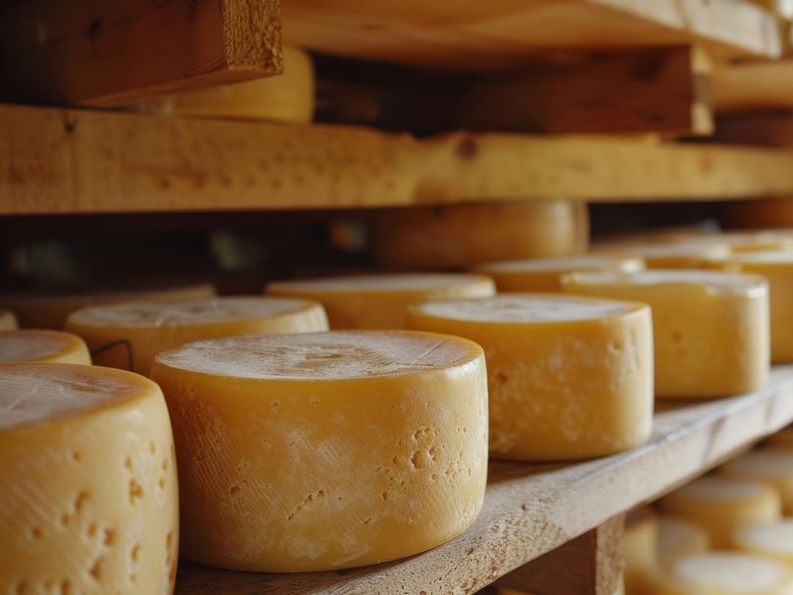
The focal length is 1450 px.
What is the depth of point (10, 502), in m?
0.81
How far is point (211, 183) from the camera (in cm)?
136.0
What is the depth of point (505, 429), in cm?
120.1
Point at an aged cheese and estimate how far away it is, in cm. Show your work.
Pixel: (324, 446)
Edge pixels: (177, 458), (486, 434)
Size in pixels = √((486 - 177)² + (458 - 434)²) = 310 px
Actual size ≈ 20.5 cm
Depth = focal length · actual size / size in pixels = 1450 · 20.5 / 310 = 95.9 cm
